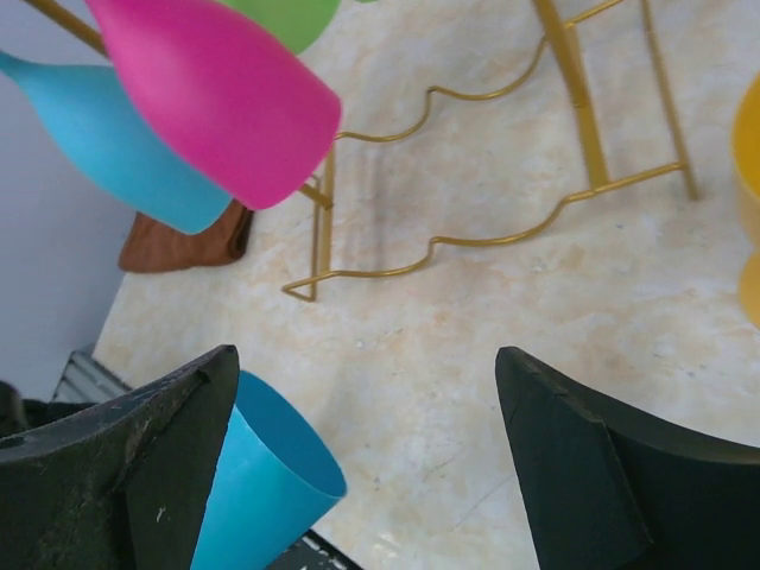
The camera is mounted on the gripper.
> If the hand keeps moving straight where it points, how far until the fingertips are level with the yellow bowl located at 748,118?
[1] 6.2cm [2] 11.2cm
1
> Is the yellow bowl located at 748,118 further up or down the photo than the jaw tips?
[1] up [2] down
1
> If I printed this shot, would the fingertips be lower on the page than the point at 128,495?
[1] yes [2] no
2
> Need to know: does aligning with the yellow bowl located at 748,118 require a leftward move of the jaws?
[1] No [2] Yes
1
